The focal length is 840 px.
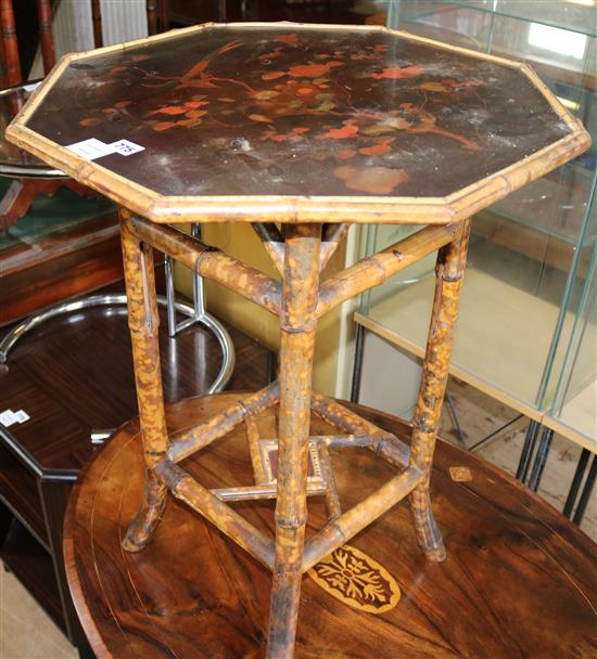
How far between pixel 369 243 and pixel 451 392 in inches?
35.7

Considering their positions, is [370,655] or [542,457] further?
[542,457]

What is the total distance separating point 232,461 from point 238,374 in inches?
29.5

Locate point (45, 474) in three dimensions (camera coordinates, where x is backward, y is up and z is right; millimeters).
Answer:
(-1662, -286, -500)

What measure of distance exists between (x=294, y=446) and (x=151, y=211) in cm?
32

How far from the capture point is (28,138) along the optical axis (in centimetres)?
88

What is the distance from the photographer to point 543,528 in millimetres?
1258

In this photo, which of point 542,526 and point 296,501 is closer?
point 296,501

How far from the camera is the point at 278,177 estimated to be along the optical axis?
786 millimetres

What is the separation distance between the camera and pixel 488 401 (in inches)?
104

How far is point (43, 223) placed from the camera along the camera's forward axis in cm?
220

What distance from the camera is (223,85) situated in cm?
105

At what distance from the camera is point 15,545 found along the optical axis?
80.4 inches

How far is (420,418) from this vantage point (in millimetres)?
1169

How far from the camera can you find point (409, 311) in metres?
1.95

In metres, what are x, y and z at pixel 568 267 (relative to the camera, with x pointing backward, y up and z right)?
(-1.61, 0.12, 0.52)

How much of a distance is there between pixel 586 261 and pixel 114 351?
1.11 m

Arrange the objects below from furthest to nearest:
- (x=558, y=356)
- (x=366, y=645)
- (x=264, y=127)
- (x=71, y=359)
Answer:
(x=71, y=359)
(x=558, y=356)
(x=366, y=645)
(x=264, y=127)

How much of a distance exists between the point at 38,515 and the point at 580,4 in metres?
1.52

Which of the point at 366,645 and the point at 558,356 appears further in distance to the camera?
the point at 558,356

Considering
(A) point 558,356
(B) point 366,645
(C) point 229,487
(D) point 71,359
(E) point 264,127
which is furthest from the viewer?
(D) point 71,359

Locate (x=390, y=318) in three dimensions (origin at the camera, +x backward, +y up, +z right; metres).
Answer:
(-1.95, 0.03, 0.21)

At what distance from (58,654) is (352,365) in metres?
0.96
